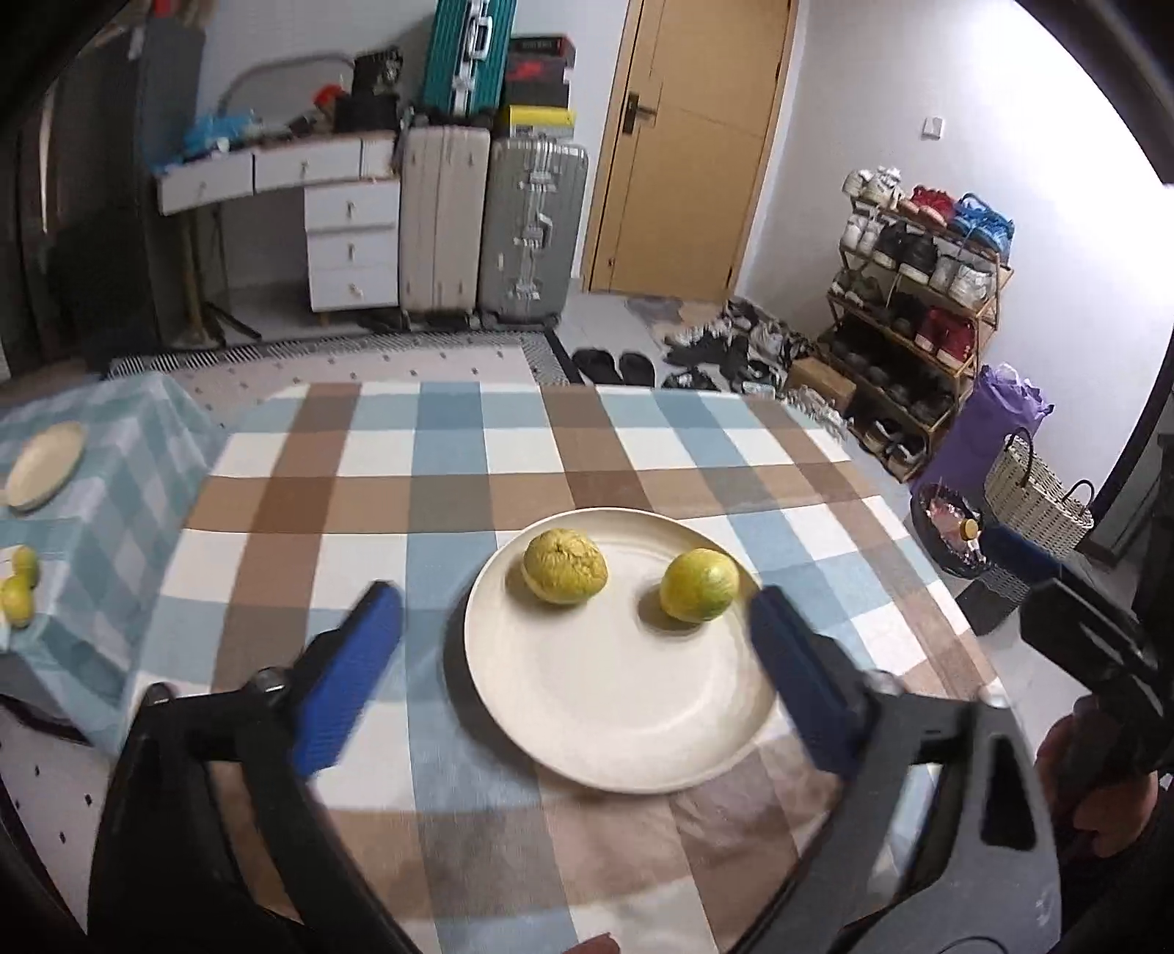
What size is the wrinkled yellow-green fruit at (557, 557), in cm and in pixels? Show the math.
Physical size ≈ 4.6 cm
Opposite edges: (544, 533), (583, 601)
Size in the image = √((583 - 544)² + (601 - 533)²) = 78 px
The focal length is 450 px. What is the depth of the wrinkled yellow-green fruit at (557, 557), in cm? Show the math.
Distance = focal length · physical size / size in the image = 450 · 4.6 / 78 = 26.5 cm
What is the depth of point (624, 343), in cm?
181.5
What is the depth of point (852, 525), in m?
0.392
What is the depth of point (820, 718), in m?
0.068
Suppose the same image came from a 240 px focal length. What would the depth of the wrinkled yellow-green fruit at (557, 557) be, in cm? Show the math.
Distance = focal length · physical size / size in the image = 240 · 4.6 / 78 = 14.2 cm
